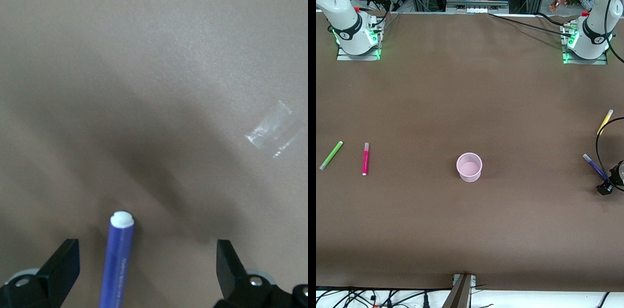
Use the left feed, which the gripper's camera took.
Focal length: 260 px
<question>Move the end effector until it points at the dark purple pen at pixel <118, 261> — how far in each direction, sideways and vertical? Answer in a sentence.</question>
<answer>Aligning the claw with the dark purple pen at pixel <118, 261> in the gripper's own frame takes 20 mm to the left and 12 mm down.</answer>
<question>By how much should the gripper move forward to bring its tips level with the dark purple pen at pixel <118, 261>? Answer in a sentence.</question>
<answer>The approach depth from the fingertips to the dark purple pen at pixel <118, 261> is about 5 mm.</answer>
